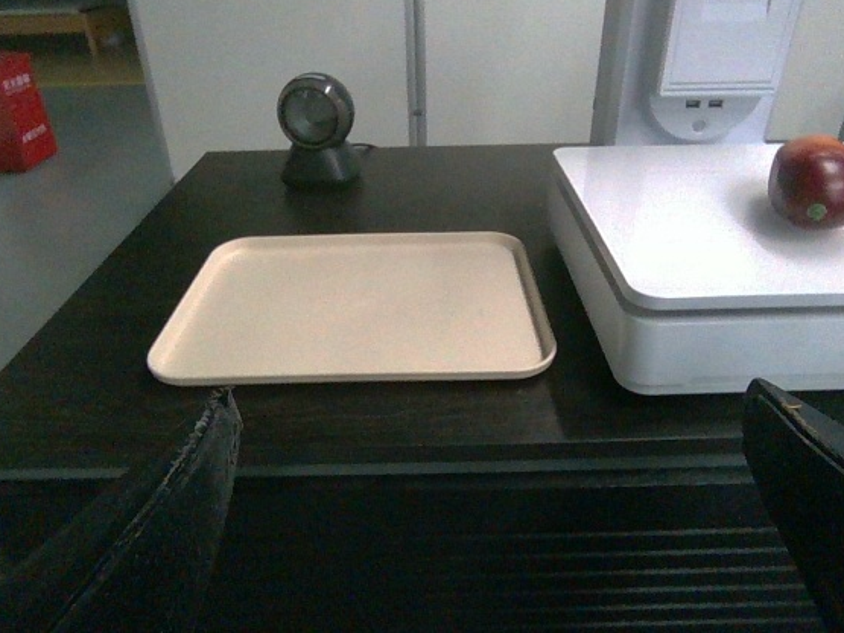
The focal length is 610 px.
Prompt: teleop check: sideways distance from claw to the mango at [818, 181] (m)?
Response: Approximately 0.249 meters right.

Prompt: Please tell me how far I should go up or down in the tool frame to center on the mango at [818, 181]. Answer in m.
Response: You'd move 0.079 meters down.

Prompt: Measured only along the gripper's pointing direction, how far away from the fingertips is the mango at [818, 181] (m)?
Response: 0.303 meters along the approach axis.

